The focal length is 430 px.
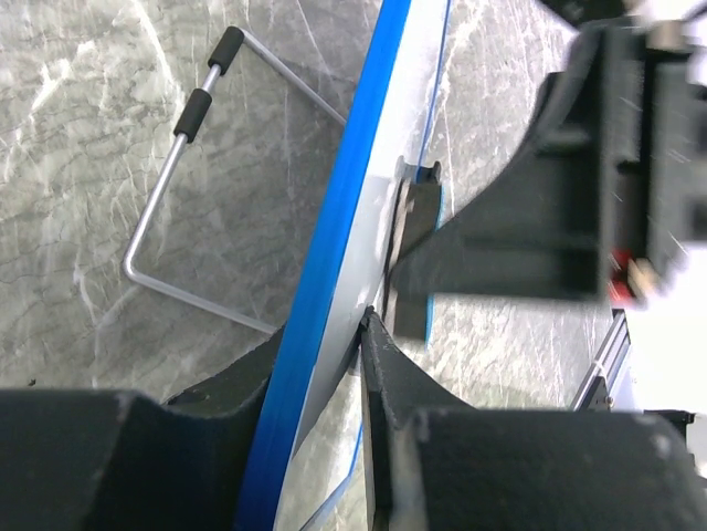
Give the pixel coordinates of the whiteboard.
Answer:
(370,211)

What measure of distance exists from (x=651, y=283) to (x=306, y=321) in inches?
5.07

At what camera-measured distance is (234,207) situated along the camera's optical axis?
0.238m

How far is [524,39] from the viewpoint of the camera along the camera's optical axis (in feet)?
1.747

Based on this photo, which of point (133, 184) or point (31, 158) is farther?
point (133, 184)

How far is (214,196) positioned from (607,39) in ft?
0.607

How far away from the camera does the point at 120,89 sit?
0.653ft

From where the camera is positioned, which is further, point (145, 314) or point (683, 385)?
point (683, 385)

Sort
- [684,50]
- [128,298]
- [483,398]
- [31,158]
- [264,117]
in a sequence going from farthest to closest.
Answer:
[483,398]
[264,117]
[128,298]
[31,158]
[684,50]

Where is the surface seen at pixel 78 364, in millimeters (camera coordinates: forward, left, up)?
(182, 116, -41)

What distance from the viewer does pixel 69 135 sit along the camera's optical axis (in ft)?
0.602

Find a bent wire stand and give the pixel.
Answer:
[151, 207]

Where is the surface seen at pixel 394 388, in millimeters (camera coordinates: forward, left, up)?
(83, -8, -23)

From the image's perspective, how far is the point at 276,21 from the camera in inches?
10.40

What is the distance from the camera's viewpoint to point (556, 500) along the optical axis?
30 millimetres

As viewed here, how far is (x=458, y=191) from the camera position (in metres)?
0.404

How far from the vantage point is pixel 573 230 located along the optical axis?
16.0 centimetres

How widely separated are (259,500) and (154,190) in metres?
0.175

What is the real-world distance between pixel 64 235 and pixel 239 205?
0.283 feet
